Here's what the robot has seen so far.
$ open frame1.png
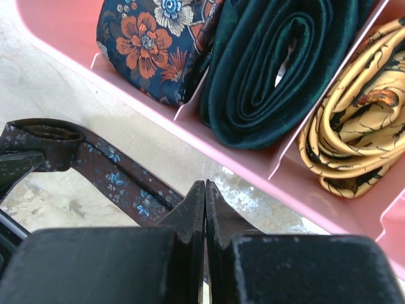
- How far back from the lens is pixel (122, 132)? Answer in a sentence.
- The depth is 23.5 cm.
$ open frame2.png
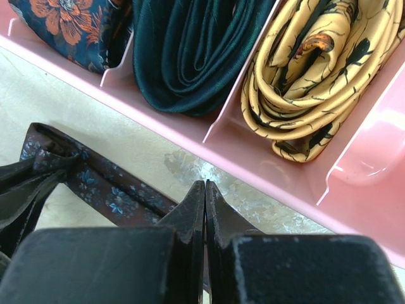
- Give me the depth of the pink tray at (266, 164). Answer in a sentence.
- I'd say 13.0 cm.
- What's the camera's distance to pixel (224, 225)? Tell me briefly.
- Around 8.5 cm.
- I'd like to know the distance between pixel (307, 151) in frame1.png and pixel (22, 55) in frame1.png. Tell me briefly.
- Roughly 28.4 cm in a straight line.
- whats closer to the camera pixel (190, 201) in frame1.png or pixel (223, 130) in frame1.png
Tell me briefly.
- Pixel (190, 201) in frame1.png, by the look of it.
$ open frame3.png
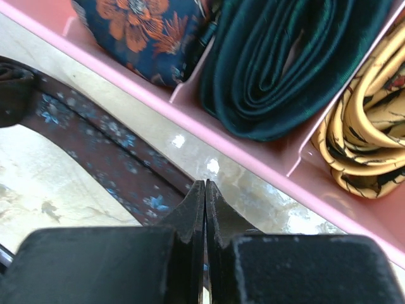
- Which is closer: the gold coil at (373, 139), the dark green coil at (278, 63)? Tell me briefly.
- The gold coil, by the look of it.
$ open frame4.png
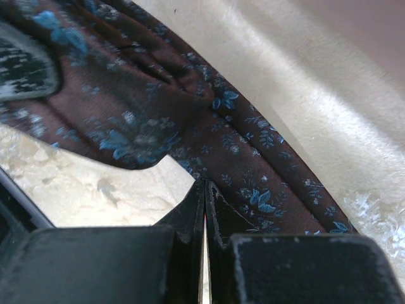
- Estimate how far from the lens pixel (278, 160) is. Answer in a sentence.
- Pixel (278, 160) sits about 12.8 cm away.
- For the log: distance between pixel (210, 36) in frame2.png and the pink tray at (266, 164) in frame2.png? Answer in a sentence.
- It's about 8.1 cm.
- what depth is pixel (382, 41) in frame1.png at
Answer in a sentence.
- It's about 11.1 cm away.
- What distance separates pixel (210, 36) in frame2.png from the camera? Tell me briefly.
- Looks like 14.4 cm.
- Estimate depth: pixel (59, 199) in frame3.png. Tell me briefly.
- Close to 22.7 cm.
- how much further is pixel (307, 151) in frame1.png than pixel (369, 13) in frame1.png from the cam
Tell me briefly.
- 2.8 cm more distance.
